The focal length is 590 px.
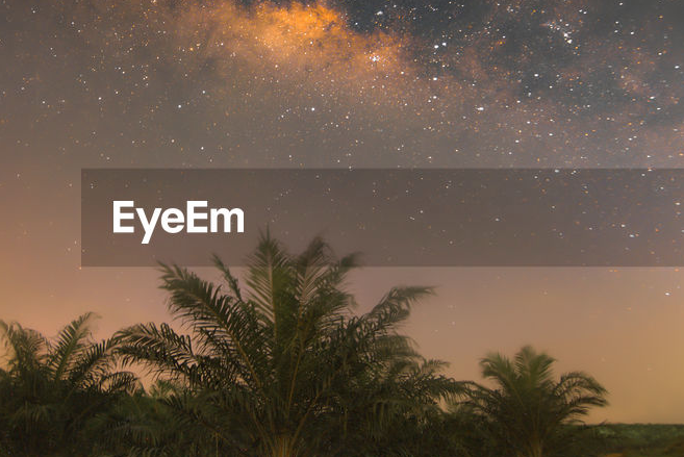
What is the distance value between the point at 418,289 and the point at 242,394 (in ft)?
11.2

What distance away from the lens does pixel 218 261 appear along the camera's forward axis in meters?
10.00

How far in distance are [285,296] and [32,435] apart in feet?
22.4

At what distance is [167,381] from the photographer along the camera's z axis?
32.9 feet

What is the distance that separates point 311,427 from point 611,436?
1975 cm

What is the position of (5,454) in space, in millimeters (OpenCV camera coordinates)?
(-7178, 4885, 11888)

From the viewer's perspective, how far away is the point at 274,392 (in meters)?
9.56

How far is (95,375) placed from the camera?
12878mm

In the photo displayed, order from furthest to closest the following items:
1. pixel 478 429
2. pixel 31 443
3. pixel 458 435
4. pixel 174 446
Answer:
1. pixel 478 429
2. pixel 458 435
3. pixel 31 443
4. pixel 174 446

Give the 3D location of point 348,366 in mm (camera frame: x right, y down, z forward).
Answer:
(46, 2364, 9899)

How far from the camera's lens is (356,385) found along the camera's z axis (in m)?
10.0

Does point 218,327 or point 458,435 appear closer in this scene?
point 218,327

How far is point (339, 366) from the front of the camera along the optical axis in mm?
9861

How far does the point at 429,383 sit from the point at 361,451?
1649 millimetres

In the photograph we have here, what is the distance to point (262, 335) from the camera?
975cm

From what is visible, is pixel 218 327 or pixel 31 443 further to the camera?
pixel 31 443

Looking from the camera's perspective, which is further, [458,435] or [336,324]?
[458,435]

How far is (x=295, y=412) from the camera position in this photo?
32.1 ft

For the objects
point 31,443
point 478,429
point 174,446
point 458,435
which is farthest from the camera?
point 478,429

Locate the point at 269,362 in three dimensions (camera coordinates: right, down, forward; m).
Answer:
(-1.25, 2.28, 9.68)

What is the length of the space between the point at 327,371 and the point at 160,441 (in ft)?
10.5

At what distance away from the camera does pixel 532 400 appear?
2177cm

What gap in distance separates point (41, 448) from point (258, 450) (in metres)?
5.57
